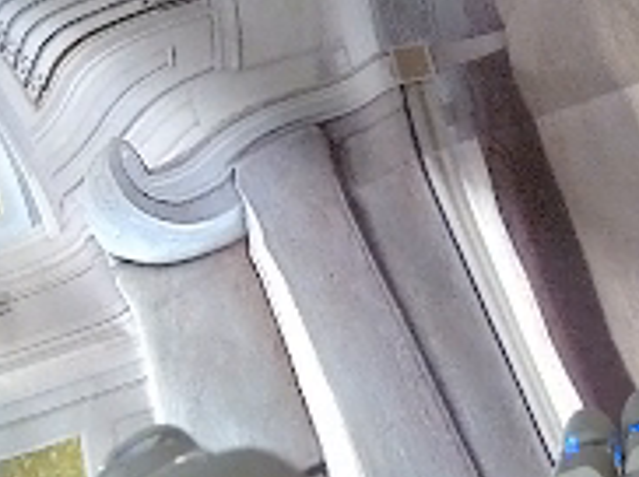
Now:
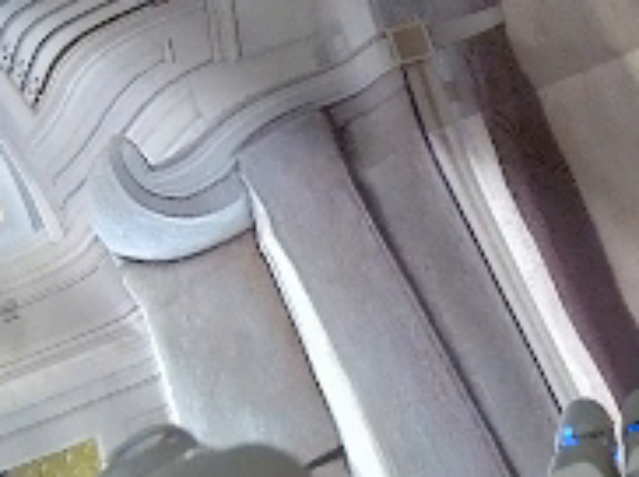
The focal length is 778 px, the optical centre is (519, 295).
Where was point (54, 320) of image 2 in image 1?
[45, 317]
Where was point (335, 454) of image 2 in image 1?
[319, 469]
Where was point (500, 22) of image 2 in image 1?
[502, 47]
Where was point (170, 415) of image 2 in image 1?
[156, 419]
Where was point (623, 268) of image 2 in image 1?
[612, 303]
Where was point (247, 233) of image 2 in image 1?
[239, 242]
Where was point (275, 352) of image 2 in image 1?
[263, 363]
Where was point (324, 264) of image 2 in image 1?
[314, 280]
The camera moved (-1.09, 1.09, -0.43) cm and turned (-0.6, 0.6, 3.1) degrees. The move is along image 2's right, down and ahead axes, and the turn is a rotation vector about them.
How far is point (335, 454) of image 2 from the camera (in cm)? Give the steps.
Same point in image 1: (319, 469)
Lens distortion: small, but non-square pixels can throw off triangulation
Depth ≈ 54.3 cm
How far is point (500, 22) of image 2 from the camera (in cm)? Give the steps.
Same point in image 1: (502, 47)
Lens distortion: small, but non-square pixels can throw off triangulation
Depth ≈ 48.2 cm
